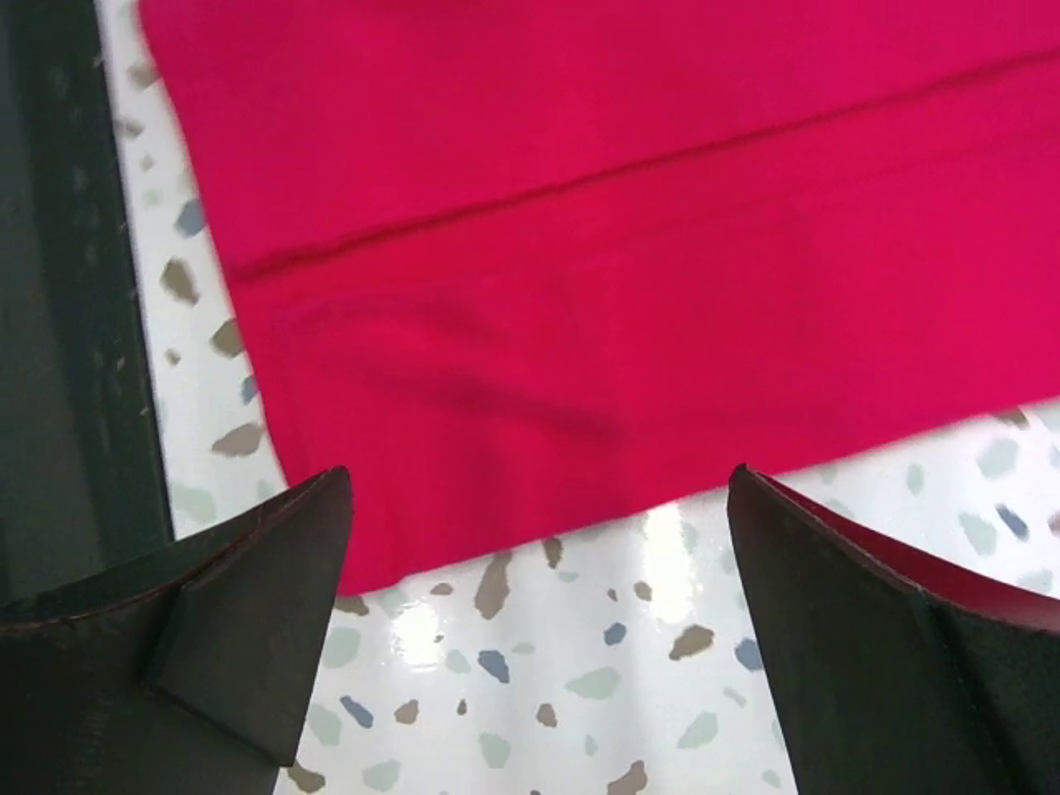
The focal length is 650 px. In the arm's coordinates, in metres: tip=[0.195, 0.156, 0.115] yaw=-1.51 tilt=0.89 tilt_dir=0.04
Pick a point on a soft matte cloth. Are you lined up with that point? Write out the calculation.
Soft matte cloth: pixel (572, 257)
Where the gripper would land, going straight down: (533, 457)
Offset right in the picture ≈ 0.015 m
Offset up in the picture ≈ 0.077 m
Picture right, in the arm's axes = (cos(yaw), sin(yaw)) = (cos(-1.51), sin(-1.51)) = (0.061, -0.998)
Picture up, in the arm's axes = (-sin(yaw), cos(yaw)) = (0.998, 0.061)
Move = offset right × picture right + offset up × picture up = 0.015 × (0.061, -0.998) + 0.077 × (0.998, 0.061) = (0.078, -0.010) m
New position = tip + move = (0.195, 0.156) + (0.078, -0.010) = (0.273, 0.146) m
Distance to move = √(0.078² + (-0.010)²) = 0.079 m
Lined up (within 0.02 m)? 0.079 ≥ 0.02, so no
